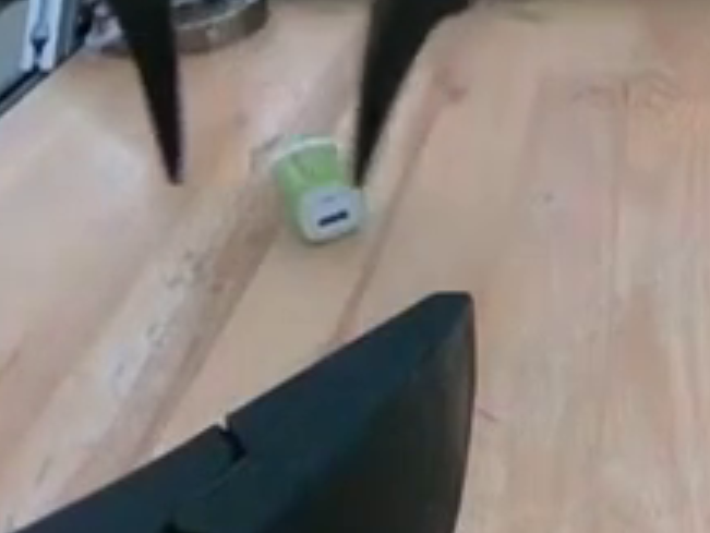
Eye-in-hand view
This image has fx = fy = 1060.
**Question:** how far away is point (40, 407) from the camera in this shot
Report lengths in centimetres. Roughly is fine. Write numbers in words.
**Answer:** Thirty-nine centimetres

**Question:** Say how far point (89, 400) is from point (371, 191). Report lengths in centimetres. Roughly is fine. Write numbers in words.
**Answer:** Fifteen centimetres

**Question:** Could you check which is nearer to the camera, point (80, 93) or point (89, 400)?
**Answer:** Point (89, 400)

**Question:** Tell me how far into the scene point (672, 246) sits, measured from the camera. Report lengths in centimetres. Roughly is fine. Write numbers in words.
**Answer:** Forty centimetres

**Question:** Is point (371, 191) less than 19 centimetres away from where the picture was taken? (yes/no)
**Answer:** No

**Question:** depth from camera for point (233, 429)
Report lengths in centimetres. Roughly is fine. Write numbers in words.
**Answer:** Eight centimetres

**Question:** Could you estimate how far point (682, 295) is from the camera (centimetres)? Roughly is fine. Write numbers in words.
**Answer:** Thirty-seven centimetres

